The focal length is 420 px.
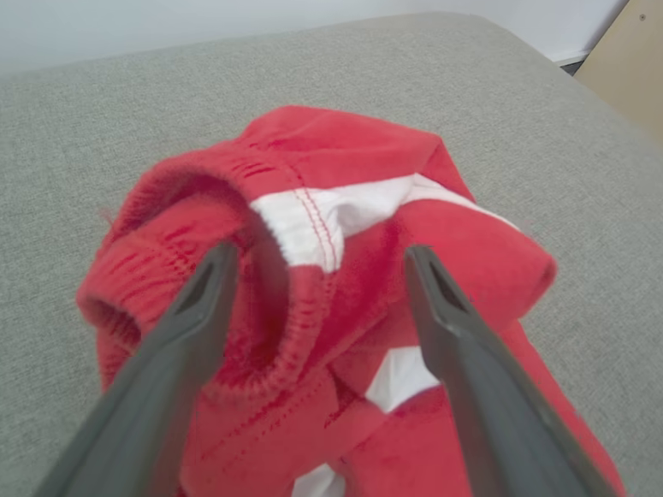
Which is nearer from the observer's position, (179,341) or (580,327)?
(179,341)

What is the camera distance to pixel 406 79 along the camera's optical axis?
0.346 metres

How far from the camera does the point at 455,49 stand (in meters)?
0.406

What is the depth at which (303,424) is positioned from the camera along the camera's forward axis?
0.119m

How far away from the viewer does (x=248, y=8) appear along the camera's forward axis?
50.9 cm

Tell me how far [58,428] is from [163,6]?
0.460m

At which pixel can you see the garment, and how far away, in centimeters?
[357,142], 13.0 centimeters

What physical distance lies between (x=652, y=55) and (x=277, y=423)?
50.26 inches

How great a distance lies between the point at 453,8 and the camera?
71.5cm

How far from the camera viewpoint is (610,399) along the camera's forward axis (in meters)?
0.224

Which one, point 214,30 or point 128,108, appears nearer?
point 128,108

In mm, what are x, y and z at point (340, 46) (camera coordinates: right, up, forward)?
(7, 175, 359)

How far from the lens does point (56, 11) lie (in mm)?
385

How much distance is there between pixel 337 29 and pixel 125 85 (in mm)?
206

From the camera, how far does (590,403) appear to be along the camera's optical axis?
0.219 meters

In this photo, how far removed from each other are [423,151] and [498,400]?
0.297 feet

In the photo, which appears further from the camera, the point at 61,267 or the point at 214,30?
the point at 214,30

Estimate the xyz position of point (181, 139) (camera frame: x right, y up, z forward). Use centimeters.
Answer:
(-9.0, 6.6, 24.5)
